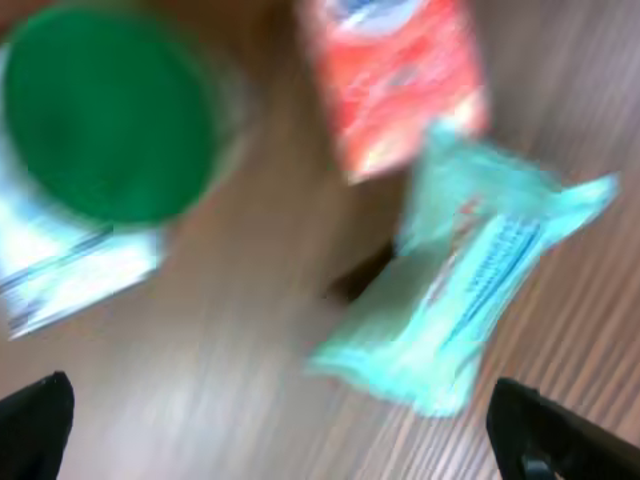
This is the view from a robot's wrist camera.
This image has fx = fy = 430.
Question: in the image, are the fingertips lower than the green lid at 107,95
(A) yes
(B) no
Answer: (A)

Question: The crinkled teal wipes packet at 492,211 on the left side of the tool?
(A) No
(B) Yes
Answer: (A)

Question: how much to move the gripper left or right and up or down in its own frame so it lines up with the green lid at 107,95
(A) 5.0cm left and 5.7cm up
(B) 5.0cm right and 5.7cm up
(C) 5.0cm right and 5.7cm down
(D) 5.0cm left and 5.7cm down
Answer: (A)

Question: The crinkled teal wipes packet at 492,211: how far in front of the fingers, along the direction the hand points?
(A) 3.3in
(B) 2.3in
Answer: (A)

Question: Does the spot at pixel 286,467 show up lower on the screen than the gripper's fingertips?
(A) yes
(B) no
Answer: (A)

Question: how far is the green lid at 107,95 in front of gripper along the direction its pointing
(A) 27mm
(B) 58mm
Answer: (B)

